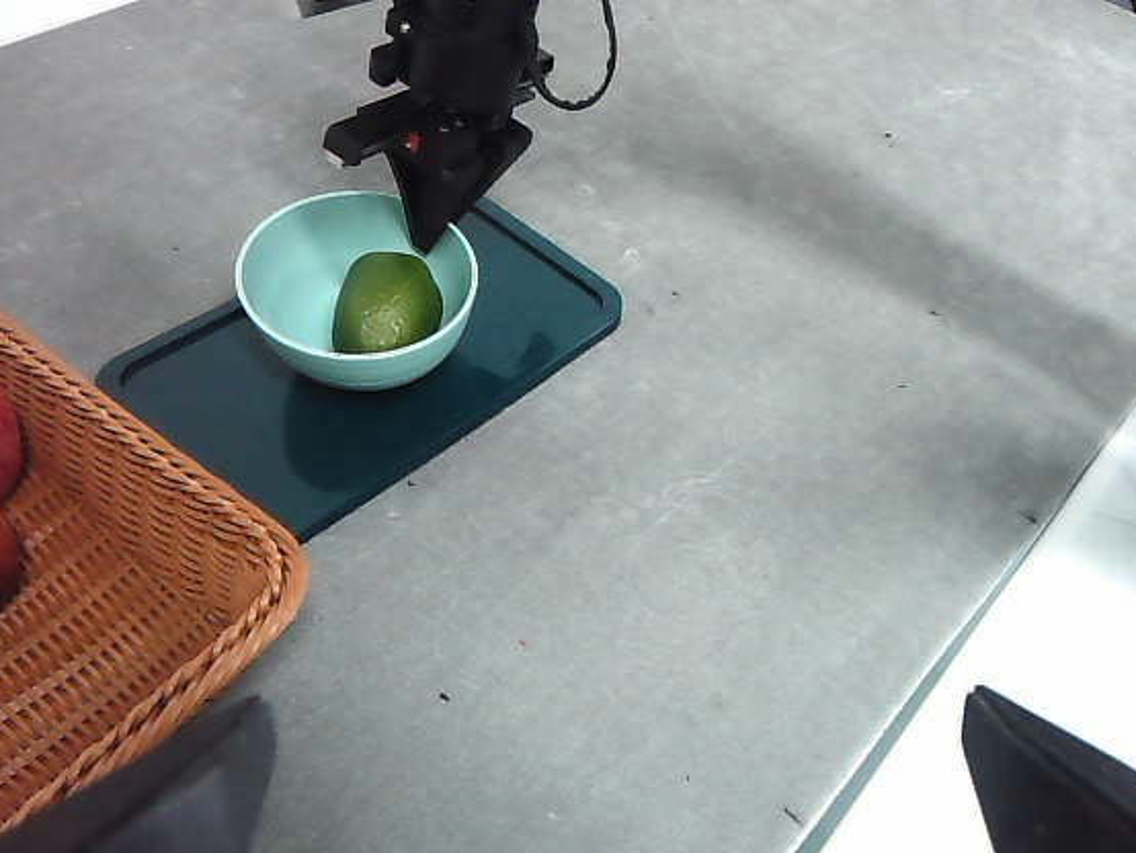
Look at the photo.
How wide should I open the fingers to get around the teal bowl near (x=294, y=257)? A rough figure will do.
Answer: Around 12 cm
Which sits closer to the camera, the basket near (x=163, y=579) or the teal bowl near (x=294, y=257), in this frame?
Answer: The basket
